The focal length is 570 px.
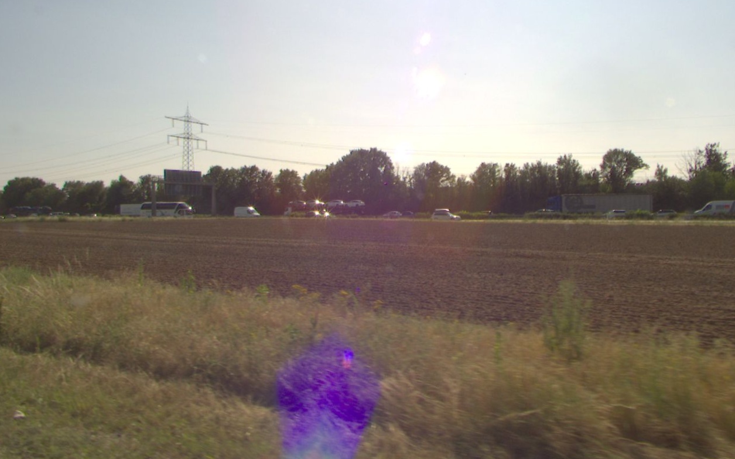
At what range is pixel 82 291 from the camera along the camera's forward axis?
8.83m

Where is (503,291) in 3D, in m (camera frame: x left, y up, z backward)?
(-2.97, -1.31, -12.58)

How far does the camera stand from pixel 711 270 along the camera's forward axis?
18158 millimetres

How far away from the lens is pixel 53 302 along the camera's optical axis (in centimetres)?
741

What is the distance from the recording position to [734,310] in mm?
10582

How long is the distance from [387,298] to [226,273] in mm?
5787

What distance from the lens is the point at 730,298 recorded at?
39.4 ft

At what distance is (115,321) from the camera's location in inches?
270

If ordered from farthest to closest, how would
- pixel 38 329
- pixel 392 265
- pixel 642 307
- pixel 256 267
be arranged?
pixel 392 265 → pixel 256 267 → pixel 642 307 → pixel 38 329

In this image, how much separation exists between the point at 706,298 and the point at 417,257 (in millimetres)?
11098

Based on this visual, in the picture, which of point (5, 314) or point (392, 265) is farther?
point (392, 265)

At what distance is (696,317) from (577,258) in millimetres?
12908

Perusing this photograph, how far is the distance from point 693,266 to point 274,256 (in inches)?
597

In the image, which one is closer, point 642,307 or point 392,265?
point 642,307

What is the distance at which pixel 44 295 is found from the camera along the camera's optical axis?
776 centimetres

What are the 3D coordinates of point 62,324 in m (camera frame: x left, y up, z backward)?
(3.81, -1.14, -7.22)

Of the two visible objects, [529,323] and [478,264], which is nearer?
[529,323]

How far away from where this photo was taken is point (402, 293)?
12.3 metres

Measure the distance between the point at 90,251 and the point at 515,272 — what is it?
1762 cm

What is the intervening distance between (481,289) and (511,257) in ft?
36.5

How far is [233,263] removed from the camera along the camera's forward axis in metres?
18.7

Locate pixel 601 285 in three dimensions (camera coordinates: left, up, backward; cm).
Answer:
(-564, -130, -1388)

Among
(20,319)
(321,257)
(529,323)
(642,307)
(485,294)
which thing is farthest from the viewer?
(321,257)
